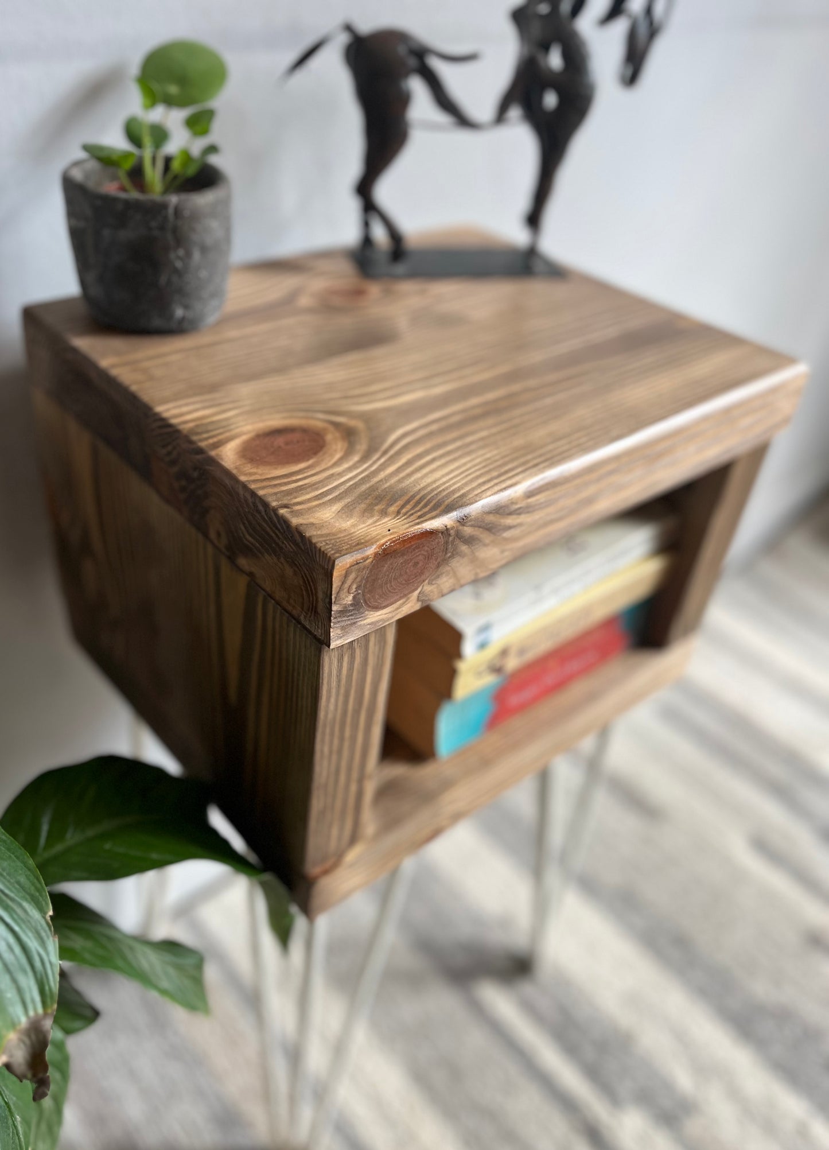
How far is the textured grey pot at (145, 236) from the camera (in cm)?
53.7
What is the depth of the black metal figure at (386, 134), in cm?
62.2
